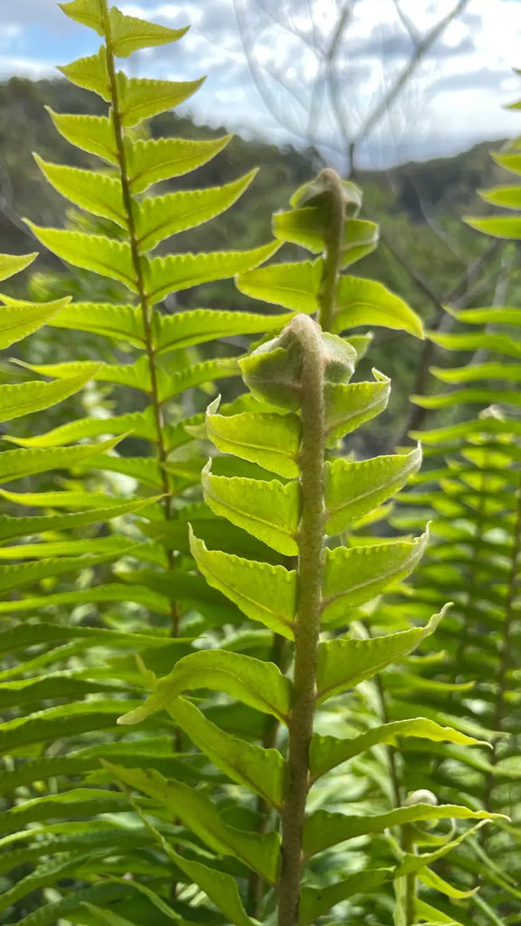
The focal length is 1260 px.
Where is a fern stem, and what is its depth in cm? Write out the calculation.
Location: (331, 249)
Opposite edges: (326, 331), (335, 171)
Size in pixels = √((335 - 326)² + (331 - 171)²) = 160 px
Physical size ≈ 5.5 cm
Distance from the camera = focal length × physical size / size in pixels = 1260 × 5.5 / 160 = 43.3 cm
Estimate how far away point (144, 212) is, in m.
0.446
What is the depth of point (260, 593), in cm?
34.4
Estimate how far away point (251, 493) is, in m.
0.338
